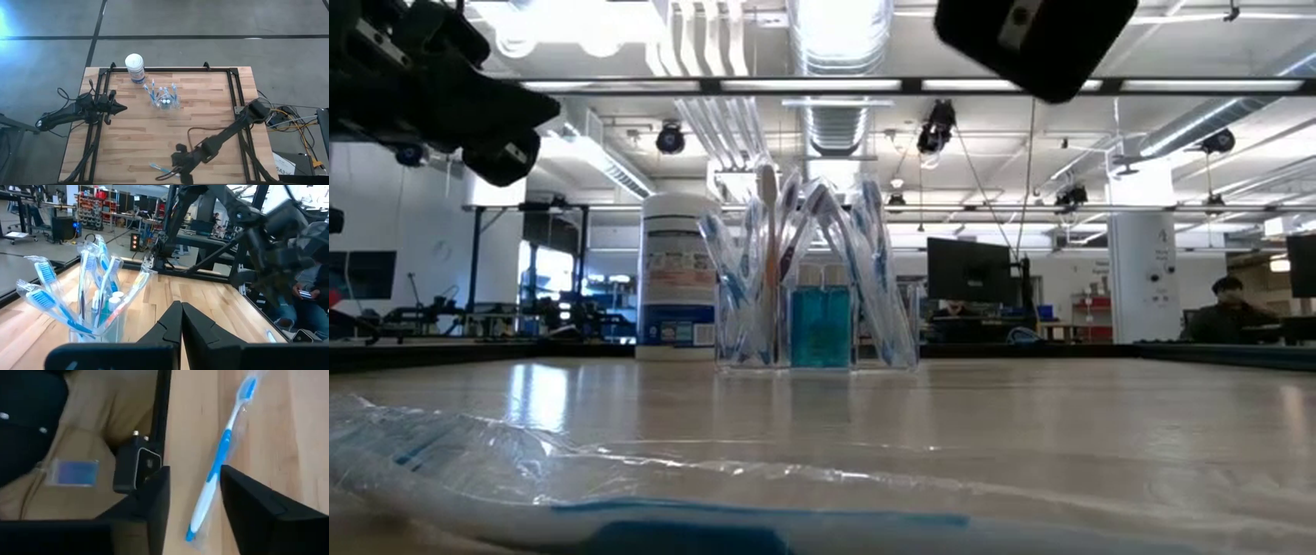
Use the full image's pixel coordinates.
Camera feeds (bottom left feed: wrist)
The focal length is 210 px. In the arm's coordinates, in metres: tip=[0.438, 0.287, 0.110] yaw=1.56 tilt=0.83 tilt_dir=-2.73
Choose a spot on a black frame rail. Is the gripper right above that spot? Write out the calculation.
Black frame rail: at (165, 404)
Spot straight below the gripper: (234, 497)
Gap right in the image ≈ -0.075 m
Gap up in the image ≈ 0.117 m
Image right, in the arm's axes = (cos(yaw), sin(yaw)) = (cos(1.56), sin(1.56)) = (0.011, 1.000)
Image up, in the arm's axes = (-sin(yaw), cos(yaw)) = (-1.000, 0.011)
Move = gap right × image right + gap up × image up = -0.075 × (0.011, 1.000) + 0.117 × (-1.000, 0.011) = (-0.118, -0.074) m
New position = tip + move = (0.438, 0.287) + (-0.118, -0.074) = (0.320, 0.213) m
Distance to move = √((-0.118)² + (-0.074)²) = 0.139 m
Lined up (within 0.02 m)? 0.139 ≥ 0.02, so no
